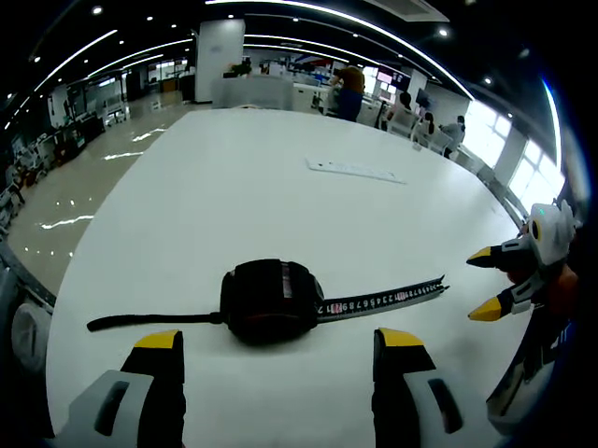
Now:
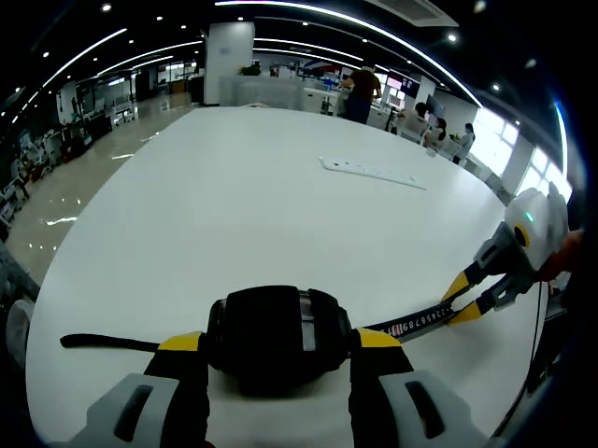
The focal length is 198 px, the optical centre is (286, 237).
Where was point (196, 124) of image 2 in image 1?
[193, 128]
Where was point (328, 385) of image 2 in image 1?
[311, 342]
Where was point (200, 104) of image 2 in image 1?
[191, 102]
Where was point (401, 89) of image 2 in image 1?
[391, 83]
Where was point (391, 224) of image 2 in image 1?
[367, 216]
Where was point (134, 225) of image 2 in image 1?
[148, 224]
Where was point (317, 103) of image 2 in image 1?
[307, 99]
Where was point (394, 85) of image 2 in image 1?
[385, 79]
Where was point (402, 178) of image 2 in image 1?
[383, 174]
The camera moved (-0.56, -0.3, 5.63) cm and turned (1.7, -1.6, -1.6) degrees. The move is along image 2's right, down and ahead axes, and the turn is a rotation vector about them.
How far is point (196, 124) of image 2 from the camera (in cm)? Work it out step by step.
Same point in image 1: (193, 128)
Lens distortion: too large to triangulate
Depth ≈ 49.5 cm
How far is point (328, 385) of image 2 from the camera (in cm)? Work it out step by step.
Same point in image 1: (311, 342)
Lens distortion: too large to triangulate
Depth ≈ 12.6 cm
